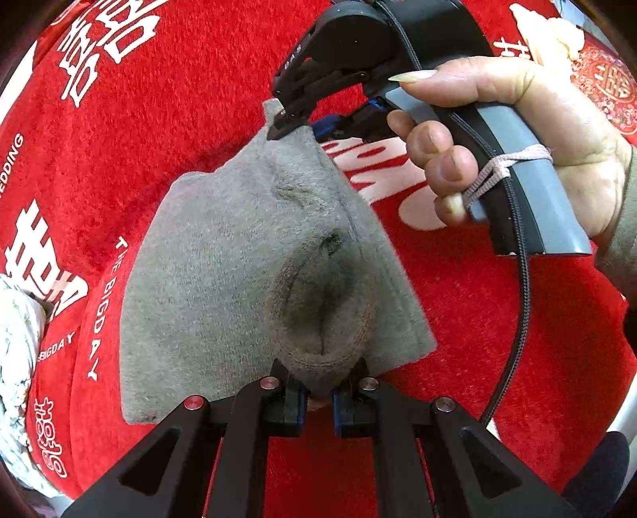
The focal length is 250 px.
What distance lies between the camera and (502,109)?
6.1 centimetres

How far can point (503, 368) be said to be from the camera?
0.113 metres

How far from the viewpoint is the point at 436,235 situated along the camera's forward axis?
0.591 ft

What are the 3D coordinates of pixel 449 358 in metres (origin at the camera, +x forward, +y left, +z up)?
(0.128, -0.078, -0.052)

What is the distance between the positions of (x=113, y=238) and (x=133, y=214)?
0.085 metres

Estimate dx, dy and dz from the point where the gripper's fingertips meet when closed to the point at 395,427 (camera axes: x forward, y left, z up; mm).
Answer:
(-72, -22, -10)

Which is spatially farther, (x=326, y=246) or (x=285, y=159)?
(x=285, y=159)

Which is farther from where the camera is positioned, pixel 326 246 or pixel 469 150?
pixel 326 246

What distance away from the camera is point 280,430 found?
0.225 ft

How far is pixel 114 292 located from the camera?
27.7 centimetres

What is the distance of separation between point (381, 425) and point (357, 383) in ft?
0.077

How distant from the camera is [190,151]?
0.908ft

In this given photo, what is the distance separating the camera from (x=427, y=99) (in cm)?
7.3

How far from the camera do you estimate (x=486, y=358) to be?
0.120m

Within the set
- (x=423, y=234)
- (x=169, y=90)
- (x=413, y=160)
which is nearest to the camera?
(x=413, y=160)

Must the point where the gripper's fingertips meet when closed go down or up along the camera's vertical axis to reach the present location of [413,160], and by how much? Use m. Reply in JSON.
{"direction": "up", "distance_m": 0.085}

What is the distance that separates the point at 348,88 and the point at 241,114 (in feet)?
0.501

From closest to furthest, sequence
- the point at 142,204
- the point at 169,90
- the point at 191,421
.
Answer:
the point at 191,421, the point at 169,90, the point at 142,204

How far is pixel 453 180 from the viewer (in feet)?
0.267

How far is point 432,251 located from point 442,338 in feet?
0.225

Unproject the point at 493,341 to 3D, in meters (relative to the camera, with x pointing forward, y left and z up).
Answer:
(0.124, -0.110, -0.044)

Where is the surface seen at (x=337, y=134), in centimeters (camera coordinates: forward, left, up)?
(18.1, -1.4, 11.3)

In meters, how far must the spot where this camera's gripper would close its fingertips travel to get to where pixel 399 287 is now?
0.053

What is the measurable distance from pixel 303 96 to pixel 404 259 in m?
0.135

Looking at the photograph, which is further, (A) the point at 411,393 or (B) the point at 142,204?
(B) the point at 142,204

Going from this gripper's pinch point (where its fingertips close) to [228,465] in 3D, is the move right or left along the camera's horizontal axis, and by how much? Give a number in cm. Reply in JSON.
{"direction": "left", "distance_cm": 2.2}

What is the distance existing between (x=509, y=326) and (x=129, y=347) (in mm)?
256
